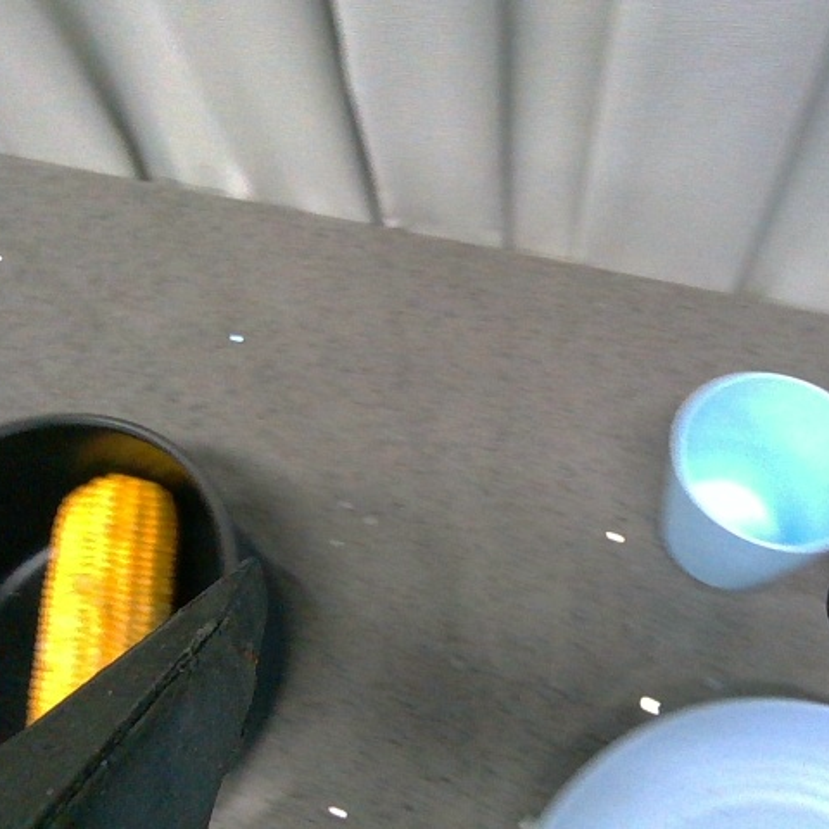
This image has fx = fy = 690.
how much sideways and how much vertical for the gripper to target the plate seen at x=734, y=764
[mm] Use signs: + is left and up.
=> (-91, -174)
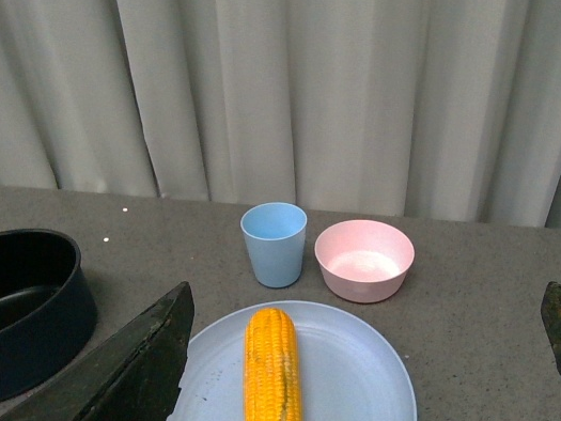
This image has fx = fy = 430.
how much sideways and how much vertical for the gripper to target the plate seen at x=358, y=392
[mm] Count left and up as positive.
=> (-23, -280)
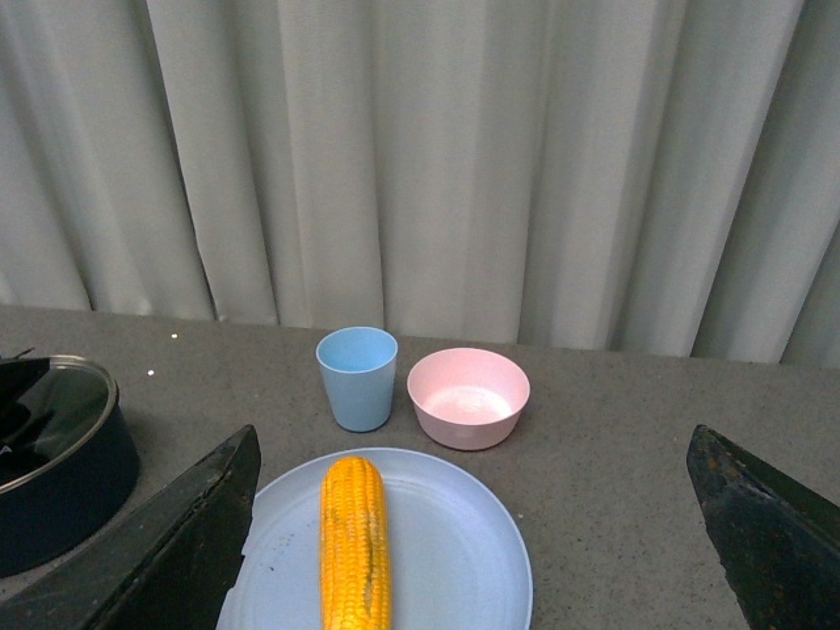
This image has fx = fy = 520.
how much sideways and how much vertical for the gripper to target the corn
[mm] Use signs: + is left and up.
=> (55, -233)
